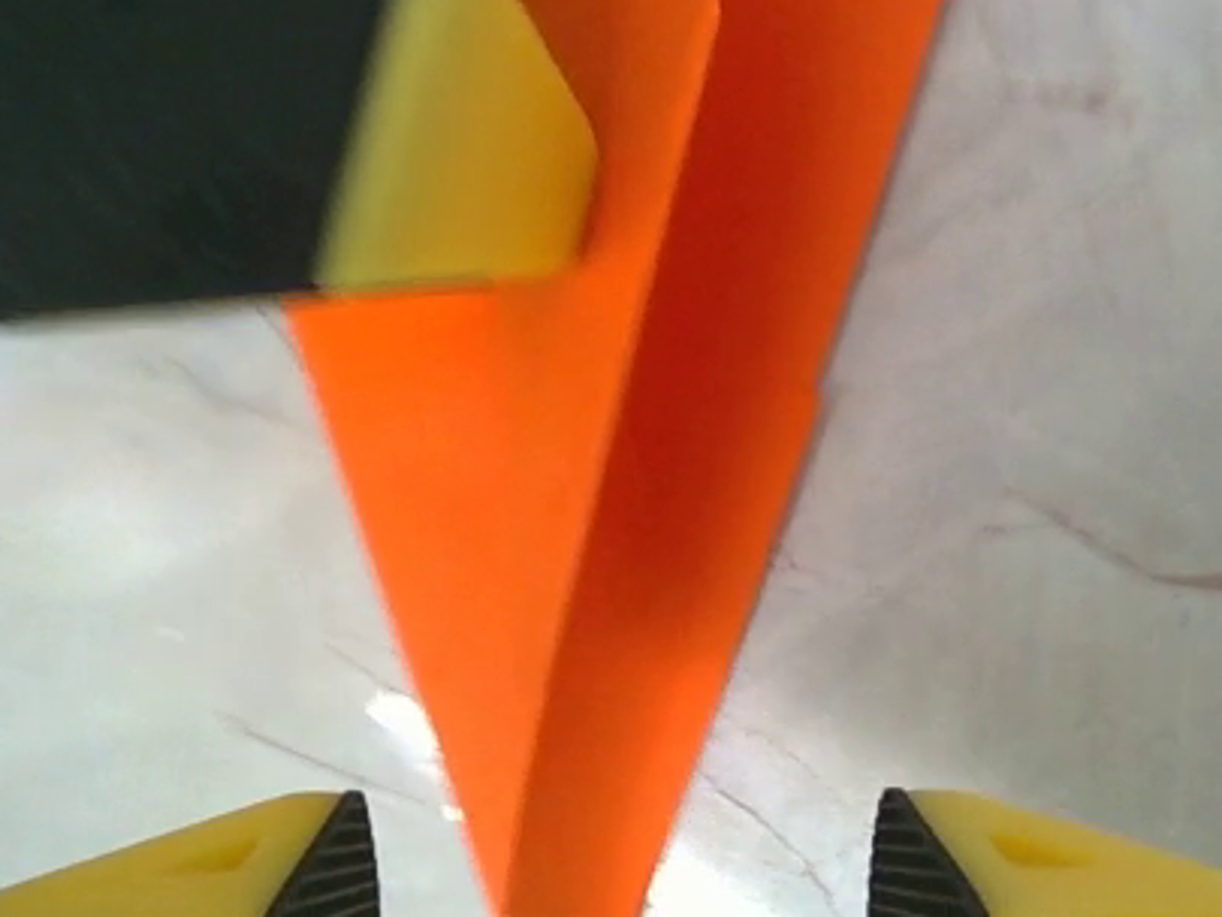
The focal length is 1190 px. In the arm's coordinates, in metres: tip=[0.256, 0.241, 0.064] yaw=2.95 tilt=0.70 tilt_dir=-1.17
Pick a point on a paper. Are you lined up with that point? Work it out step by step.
Paper: pixel (680, 432)
Going straight down, the gripper lands at: (818, 741)
Offset right in the picture ≈ -0.015 m
Offset up in the picture ≈ 0.037 m
Picture right, in the arm's axes = (cos(yaw), sin(yaw)) = (cos(2.95), sin(2.95)) = (-0.982, 0.190)
Picture up, in the arm's axes = (-sin(yaw), cos(yaw)) = (-0.190, -0.982)
Move = offset right × picture right + offset up × picture up = -0.015 × (-0.982, 0.190) + 0.037 × (-0.190, -0.982) = (0.008, -0.039) m
New position = tip + move = (0.256, 0.241) + (0.008, -0.039) = (0.264, 0.202) m
Distance to move = √(0.008² + (-0.039)²) = 0.040 m
Lined up (within 0.02 m)? 0.040 ≥ 0.02, so no
